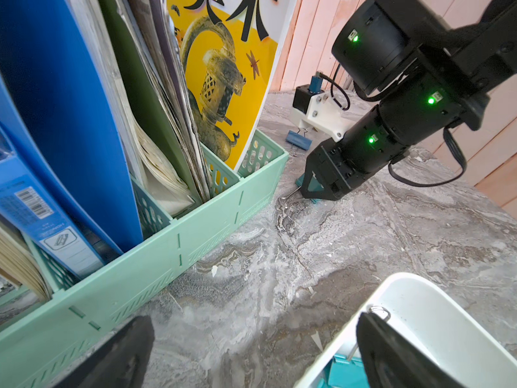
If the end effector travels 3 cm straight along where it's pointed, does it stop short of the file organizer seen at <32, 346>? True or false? false
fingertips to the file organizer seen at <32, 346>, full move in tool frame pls 0.136 m to the left; 0.048 m down; 0.018 m forward
